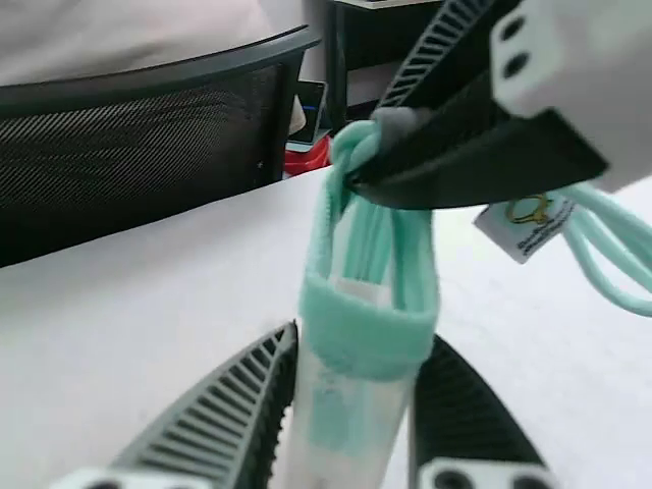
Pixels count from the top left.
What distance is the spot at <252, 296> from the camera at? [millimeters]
428

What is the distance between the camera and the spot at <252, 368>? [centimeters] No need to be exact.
11

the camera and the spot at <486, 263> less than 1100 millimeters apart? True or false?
true

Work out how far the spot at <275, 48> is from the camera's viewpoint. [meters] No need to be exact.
0.55

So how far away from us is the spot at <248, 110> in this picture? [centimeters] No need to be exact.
59

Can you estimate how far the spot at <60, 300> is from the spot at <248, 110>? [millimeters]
311

